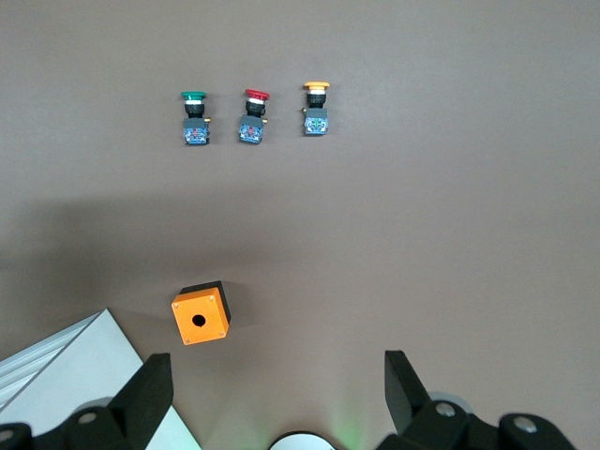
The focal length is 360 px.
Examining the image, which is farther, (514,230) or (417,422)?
(514,230)

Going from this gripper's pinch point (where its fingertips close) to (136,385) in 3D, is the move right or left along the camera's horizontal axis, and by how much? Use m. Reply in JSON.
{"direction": "left", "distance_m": 0.046}

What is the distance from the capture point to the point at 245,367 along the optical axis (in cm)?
68.6

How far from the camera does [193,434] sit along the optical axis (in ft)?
2.361

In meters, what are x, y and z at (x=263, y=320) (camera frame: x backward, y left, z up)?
(-0.663, 0.070, -0.171)

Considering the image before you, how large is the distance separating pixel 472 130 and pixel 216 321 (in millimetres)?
525

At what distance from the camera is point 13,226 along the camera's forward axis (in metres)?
0.603

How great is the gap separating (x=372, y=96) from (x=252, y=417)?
2.094 feet

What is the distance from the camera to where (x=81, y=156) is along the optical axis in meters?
0.581

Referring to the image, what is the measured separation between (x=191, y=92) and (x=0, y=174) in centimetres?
34.8

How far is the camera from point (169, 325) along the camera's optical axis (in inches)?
25.93

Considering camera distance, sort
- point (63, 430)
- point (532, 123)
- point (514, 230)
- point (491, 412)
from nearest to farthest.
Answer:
point (63, 430) < point (532, 123) < point (514, 230) < point (491, 412)

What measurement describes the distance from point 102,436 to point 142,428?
30 mm

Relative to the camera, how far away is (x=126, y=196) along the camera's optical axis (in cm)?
59.9

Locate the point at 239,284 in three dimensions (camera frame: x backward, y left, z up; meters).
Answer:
(-0.644, 0.111, -0.103)

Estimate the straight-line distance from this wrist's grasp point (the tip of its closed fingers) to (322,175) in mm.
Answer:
465

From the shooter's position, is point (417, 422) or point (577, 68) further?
point (577, 68)

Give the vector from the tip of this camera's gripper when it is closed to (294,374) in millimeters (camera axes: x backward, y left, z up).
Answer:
(-530, 3, -224)

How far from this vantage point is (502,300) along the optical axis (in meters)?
0.671

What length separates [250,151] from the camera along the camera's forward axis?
1.934 feet

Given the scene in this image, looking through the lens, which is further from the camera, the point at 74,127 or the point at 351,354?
the point at 351,354

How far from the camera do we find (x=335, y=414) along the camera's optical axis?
2.363 feet

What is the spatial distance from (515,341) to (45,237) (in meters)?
0.875

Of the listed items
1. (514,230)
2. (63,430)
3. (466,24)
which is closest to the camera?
(63,430)

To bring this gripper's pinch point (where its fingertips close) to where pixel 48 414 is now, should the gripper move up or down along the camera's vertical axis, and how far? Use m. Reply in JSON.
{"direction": "down", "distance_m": 0.171}

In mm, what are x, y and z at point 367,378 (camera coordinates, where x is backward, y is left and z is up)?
(-702, -126, -295)

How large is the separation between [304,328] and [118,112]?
18.94 inches
